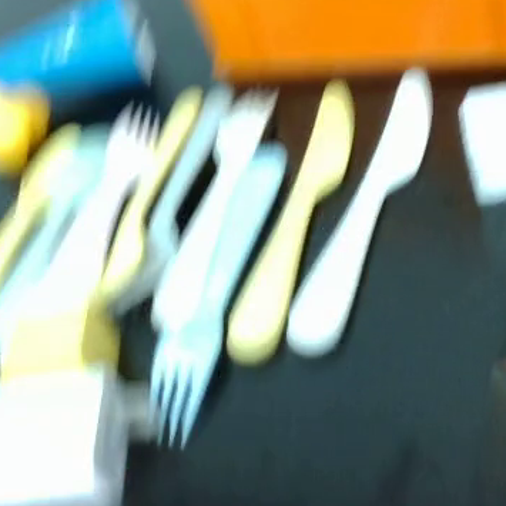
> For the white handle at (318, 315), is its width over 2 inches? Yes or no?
no
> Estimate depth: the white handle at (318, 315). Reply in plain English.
Approximately 14.4 inches.
